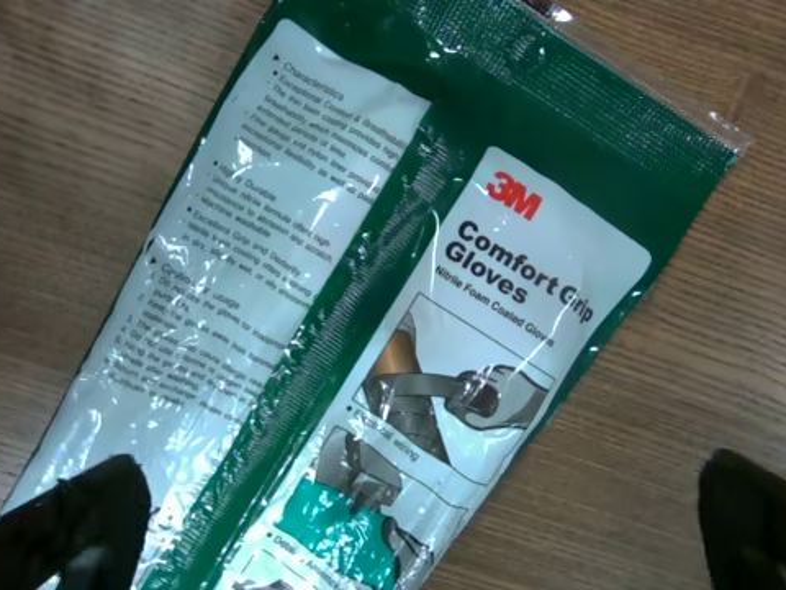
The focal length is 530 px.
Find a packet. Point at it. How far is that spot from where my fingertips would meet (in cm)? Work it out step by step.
Where the fingertips would meet: pixel (417, 485), depth ≈ 9.5 cm
Packet: pixel (442, 189), depth ≈ 15.2 cm
Forward = object depth - fingertip depth = 15.2 - 9.5 = 5.7 cm
Right of the fingertips ≈ 0.7 cm
Down from the fingertips ≈ -6.4 cm
Distance = √(forward² + right² + down²) = √(5.7² + 0.7² + (-6.4)²) = 8.6 cm
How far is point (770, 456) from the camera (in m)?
0.178
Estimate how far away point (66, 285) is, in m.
0.170
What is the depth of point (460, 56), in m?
0.154
